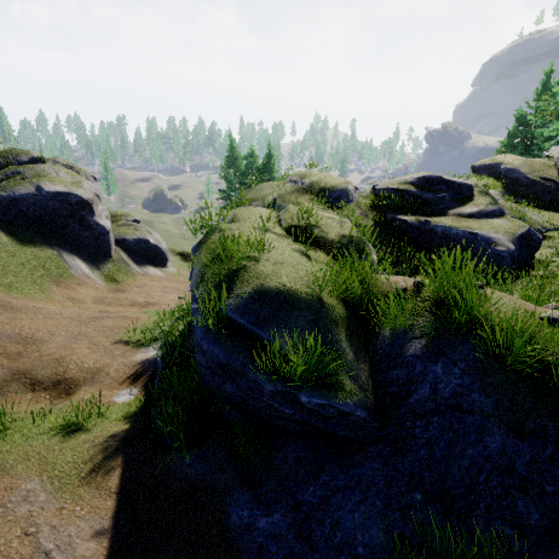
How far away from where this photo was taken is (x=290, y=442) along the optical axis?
21.1ft

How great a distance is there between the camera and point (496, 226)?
12783 millimetres

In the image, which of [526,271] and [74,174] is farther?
[74,174]

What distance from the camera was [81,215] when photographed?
20.0 meters

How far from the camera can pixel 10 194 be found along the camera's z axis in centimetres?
1697

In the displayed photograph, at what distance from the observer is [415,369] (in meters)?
5.69

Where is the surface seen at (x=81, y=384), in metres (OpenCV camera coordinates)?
(-5.12, 2.72, 9.76)

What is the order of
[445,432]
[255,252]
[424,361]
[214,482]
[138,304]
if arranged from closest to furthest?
[445,432], [424,361], [214,482], [255,252], [138,304]

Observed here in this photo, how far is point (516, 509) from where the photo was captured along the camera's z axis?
442 cm

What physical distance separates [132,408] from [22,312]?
7480 millimetres

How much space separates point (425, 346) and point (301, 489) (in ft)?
9.41

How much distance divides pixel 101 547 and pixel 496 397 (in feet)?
18.2

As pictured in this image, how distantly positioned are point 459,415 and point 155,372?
7226mm

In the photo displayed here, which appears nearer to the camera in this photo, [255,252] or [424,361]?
[424,361]

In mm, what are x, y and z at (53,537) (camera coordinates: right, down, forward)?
(-3088, 3542, 5084)

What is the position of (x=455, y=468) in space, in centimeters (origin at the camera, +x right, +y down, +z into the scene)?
(225, 243, 498)

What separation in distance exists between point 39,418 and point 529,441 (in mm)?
8544

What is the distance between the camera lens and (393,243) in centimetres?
1404

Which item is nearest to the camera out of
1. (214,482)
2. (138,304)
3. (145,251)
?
(214,482)

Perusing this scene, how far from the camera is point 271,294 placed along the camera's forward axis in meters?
6.06

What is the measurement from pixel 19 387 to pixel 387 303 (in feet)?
30.1

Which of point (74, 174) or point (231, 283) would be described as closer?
point (231, 283)

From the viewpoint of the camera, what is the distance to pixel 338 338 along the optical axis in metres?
5.99
